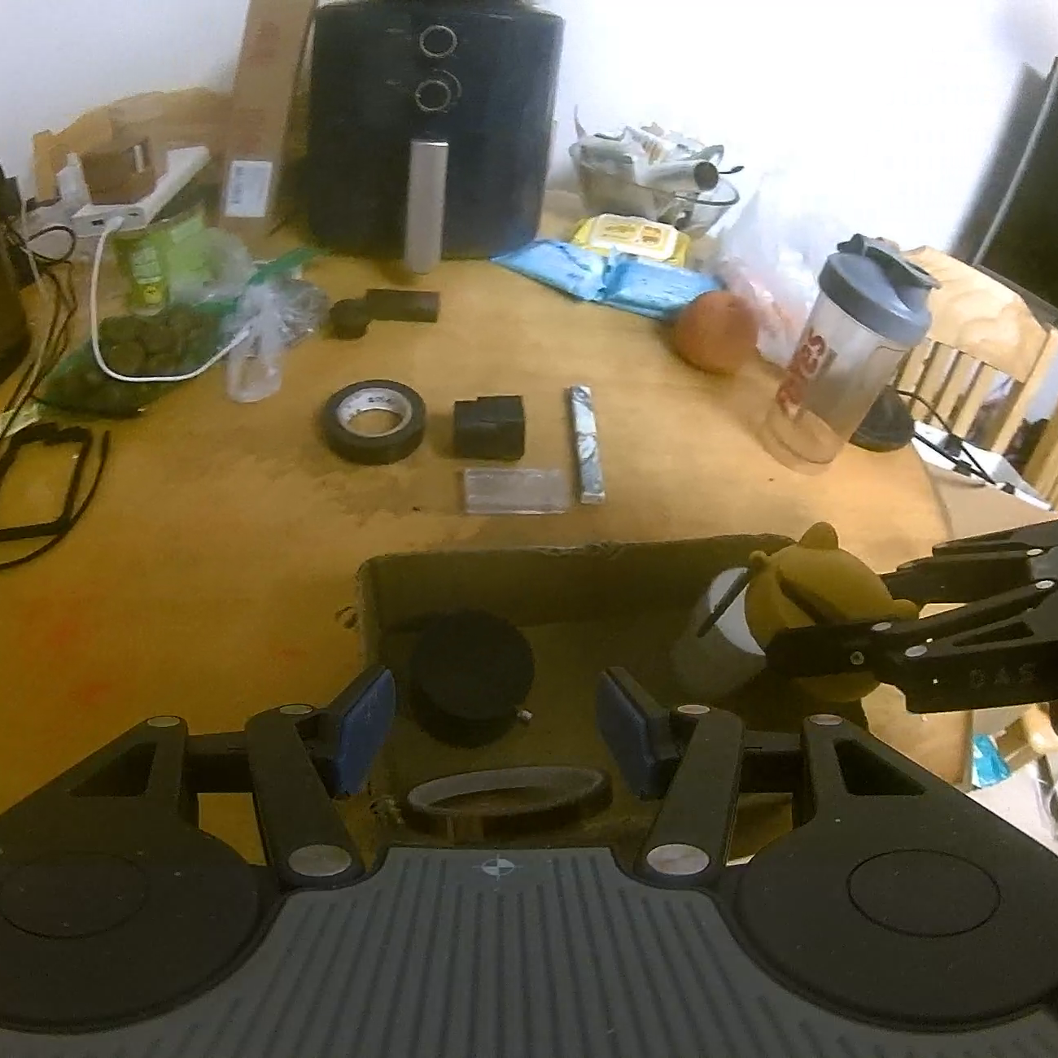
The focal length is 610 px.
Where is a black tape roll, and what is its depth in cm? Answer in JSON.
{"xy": [378, 395], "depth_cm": 43.3}
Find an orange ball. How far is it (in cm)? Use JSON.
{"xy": [716, 328], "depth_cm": 49.1}
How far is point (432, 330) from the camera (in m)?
0.515
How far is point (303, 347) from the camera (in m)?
0.481
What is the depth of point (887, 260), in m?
0.323
